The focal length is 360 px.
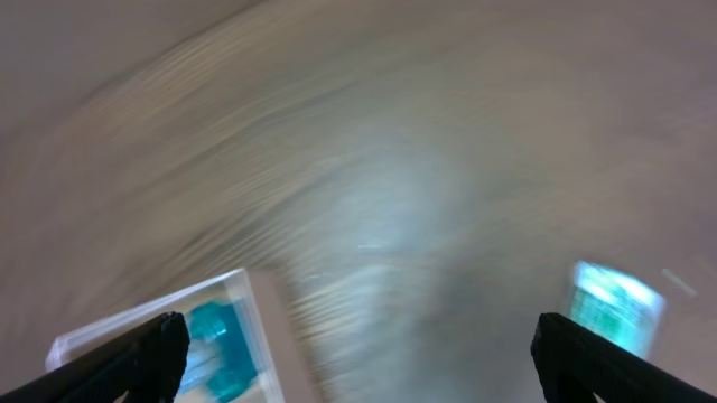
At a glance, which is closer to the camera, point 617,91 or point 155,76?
point 617,91

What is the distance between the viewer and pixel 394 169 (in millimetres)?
412

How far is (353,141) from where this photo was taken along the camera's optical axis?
0.42m

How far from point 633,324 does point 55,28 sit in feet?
2.58

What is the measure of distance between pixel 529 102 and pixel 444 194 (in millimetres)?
141

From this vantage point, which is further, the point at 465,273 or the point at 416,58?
the point at 416,58

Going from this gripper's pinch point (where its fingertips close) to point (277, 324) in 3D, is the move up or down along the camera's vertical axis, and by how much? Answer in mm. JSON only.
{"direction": "down", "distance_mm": 80}

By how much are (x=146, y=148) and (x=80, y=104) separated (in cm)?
12.7

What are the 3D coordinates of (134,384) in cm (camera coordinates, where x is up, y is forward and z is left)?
(-3.9, 7.6, 4.7)

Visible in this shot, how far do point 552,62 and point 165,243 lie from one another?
0.50 metres

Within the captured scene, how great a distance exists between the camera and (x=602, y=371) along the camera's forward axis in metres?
0.07

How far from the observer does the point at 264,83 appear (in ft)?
1.49

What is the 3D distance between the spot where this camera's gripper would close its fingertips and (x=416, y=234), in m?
0.31

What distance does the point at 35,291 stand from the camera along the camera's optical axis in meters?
0.45

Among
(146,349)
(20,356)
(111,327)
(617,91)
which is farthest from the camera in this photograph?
(20,356)

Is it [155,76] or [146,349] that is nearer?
[146,349]

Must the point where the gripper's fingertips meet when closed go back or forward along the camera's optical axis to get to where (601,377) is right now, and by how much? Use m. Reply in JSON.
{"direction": "back", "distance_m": 0.027}

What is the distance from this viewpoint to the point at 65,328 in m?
0.44

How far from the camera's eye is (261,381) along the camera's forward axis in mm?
387

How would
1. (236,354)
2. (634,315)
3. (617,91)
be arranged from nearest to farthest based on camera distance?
(236,354), (634,315), (617,91)

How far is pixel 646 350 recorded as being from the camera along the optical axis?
0.35m

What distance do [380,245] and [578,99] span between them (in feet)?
0.89

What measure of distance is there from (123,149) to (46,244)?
0.509 ft

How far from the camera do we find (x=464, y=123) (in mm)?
409

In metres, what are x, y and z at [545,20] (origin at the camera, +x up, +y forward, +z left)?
(0.208, 0.416, -0.219)

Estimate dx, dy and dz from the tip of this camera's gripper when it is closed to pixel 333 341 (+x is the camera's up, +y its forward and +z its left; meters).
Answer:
(-0.117, 0.294, 0.023)

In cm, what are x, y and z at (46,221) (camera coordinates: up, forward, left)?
(-2.7, 46.7, 40.1)
